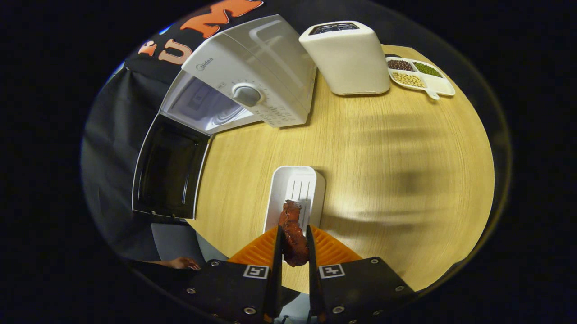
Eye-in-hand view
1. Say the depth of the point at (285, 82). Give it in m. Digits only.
0.200
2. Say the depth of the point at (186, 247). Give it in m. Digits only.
0.798
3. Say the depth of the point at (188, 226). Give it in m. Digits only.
0.882
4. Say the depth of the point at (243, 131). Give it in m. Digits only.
0.400
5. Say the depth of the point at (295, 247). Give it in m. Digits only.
0.107
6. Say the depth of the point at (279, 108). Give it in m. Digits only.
0.227
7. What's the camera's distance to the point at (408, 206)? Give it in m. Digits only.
0.161
